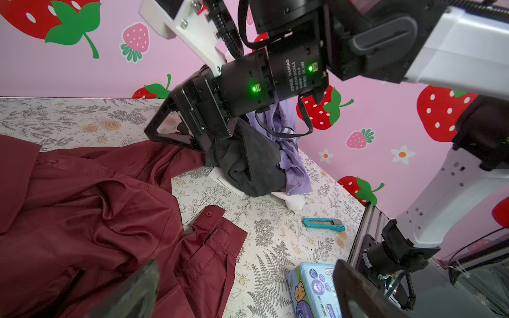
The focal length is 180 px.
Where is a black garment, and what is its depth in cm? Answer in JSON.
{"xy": [246, 156], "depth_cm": 38.8}
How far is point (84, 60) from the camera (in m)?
0.42
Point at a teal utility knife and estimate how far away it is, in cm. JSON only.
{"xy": [333, 224], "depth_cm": 49.6}
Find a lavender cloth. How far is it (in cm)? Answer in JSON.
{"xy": [292, 166], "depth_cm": 45.5}
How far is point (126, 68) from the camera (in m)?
0.49
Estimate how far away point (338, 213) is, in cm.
55.5
